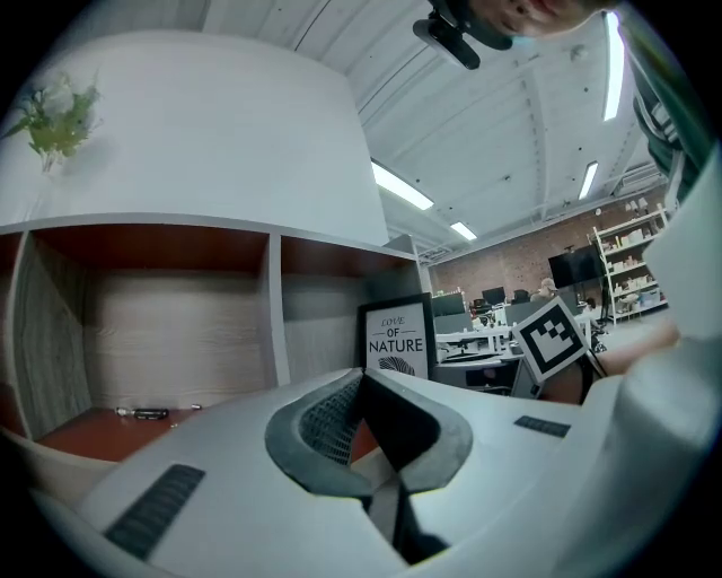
**Question:** Now determine: the point at (257,357) or the point at (316,148), which is farther from the camera? Return JSON.
**Answer:** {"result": "point at (316,148)"}

**Question:** depth from camera for the point at (341,156)
(Unit: metres) Return JSON.
**Answer:** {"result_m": 0.495}

**Question:** Which is further into the scene, the point at (255,148) or the point at (495,213)? Return JSON.
**Answer:** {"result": "point at (495,213)"}

**Question:** Can you tell if the point at (415,294) is closer to the camera than the point at (502,177)? Return JSON.
**Answer:** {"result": true}

**Question:** How far off is the point at (502,177) from the point at (415,294), in metres? Return JSON.
**Answer:** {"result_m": 3.721}

